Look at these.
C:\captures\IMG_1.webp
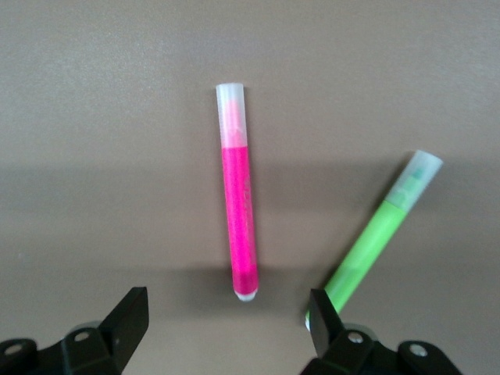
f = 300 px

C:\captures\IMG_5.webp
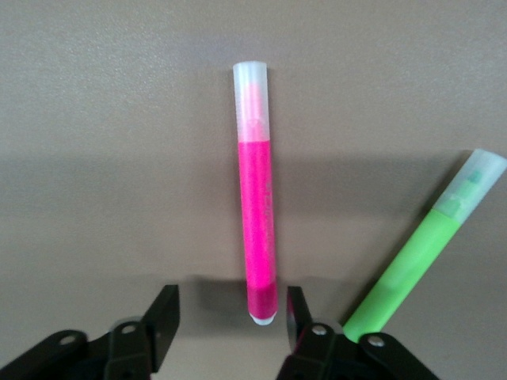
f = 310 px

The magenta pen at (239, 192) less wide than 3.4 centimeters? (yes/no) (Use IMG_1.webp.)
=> Yes.
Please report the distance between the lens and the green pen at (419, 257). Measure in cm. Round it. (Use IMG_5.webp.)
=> Depth: 15 centimeters.
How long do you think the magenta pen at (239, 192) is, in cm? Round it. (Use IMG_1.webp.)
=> My estimate is 13 centimeters.
